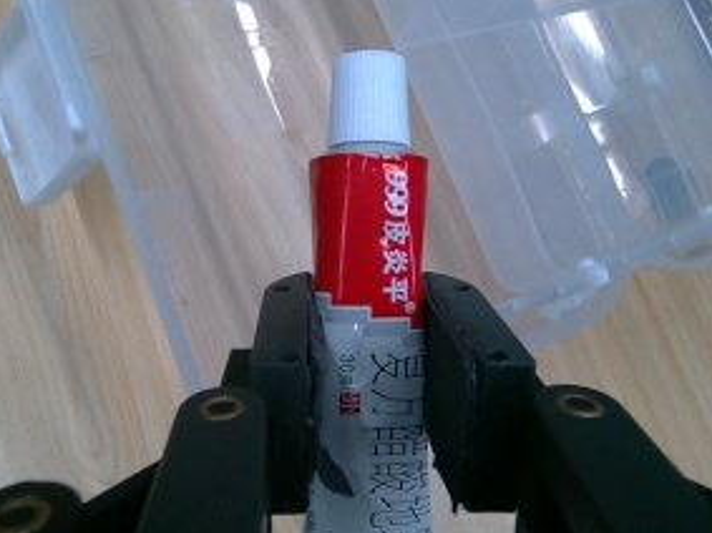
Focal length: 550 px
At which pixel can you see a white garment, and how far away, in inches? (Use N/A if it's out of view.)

N/A

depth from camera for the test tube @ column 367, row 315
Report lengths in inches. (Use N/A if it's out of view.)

N/A

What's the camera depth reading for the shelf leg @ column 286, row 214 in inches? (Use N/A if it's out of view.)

N/A

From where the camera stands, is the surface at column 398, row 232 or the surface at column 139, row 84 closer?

The surface at column 398, row 232

